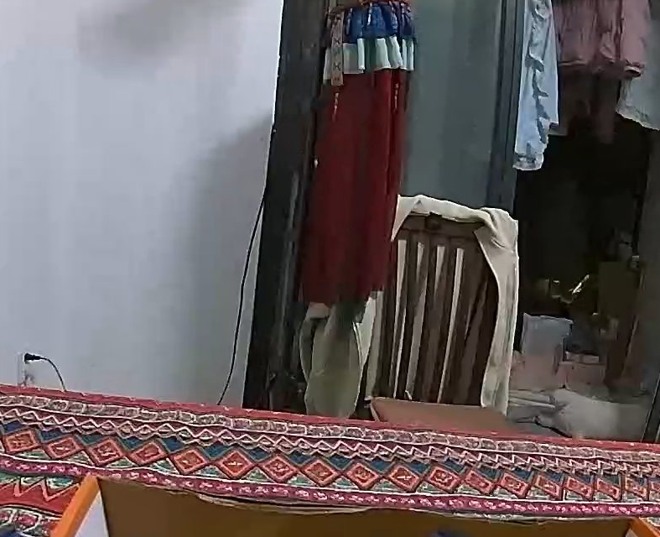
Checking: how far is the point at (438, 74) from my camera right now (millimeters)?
~2012 millimeters
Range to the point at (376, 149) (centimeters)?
~146.1 centimeters
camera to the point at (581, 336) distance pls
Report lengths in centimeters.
~371.4 centimeters
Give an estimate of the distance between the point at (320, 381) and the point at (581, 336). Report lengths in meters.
~2.656 meters
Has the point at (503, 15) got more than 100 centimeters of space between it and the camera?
yes
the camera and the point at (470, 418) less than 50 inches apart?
no
